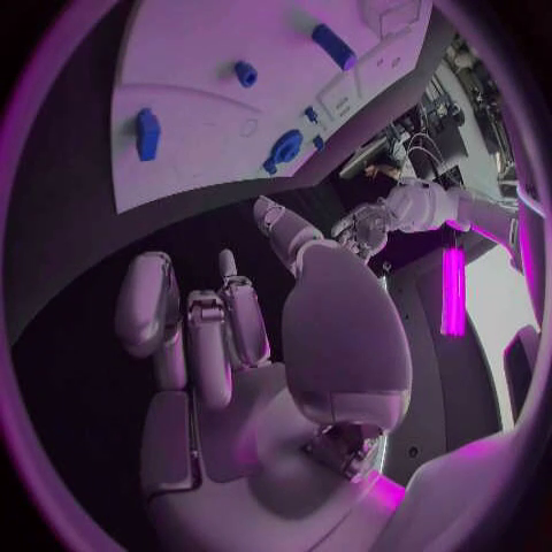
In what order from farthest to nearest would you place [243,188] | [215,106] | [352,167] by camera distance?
1. [352,167]
2. [243,188]
3. [215,106]

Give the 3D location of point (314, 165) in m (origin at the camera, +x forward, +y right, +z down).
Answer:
(0.425, 0.132, -0.272)

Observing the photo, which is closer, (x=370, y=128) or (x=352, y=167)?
(x=370, y=128)

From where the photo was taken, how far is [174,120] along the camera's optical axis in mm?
84

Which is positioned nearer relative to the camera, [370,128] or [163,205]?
[163,205]

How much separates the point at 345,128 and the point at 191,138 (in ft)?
1.19

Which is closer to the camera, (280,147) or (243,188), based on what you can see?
(280,147)

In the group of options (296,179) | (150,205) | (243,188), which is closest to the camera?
(150,205)

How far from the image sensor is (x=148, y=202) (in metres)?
0.14

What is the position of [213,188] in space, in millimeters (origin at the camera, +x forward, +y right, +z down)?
(214, -90, -106)

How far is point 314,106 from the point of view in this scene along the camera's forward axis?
17.1 cm

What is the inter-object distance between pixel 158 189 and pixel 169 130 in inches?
2.41

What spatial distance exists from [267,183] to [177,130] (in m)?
0.27

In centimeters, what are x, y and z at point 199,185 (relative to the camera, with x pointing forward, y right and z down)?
(18.2, -9.8, -9.6)

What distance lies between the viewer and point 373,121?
1.048ft

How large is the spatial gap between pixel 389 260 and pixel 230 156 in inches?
127.42

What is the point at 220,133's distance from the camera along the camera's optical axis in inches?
5.20

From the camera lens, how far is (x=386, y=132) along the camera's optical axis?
90.2 centimetres

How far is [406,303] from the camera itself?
1.89 metres

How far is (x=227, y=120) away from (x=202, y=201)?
12.8 centimetres

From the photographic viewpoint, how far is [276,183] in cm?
37.9

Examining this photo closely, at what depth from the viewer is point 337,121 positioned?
23.6cm

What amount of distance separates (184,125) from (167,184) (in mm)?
62
